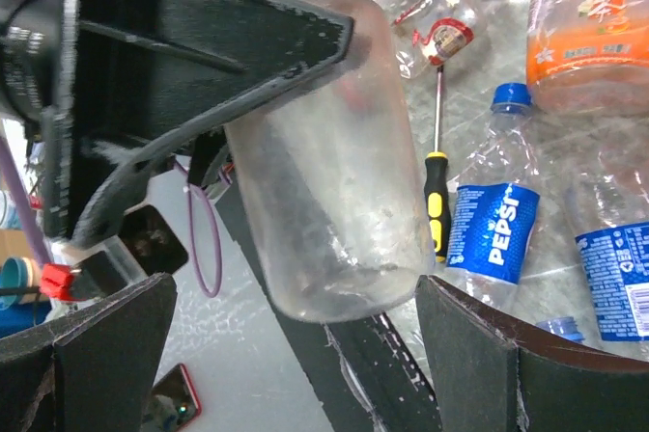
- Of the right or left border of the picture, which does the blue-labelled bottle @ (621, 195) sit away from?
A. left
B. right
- A.
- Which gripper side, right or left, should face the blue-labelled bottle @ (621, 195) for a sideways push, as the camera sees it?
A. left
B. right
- B.
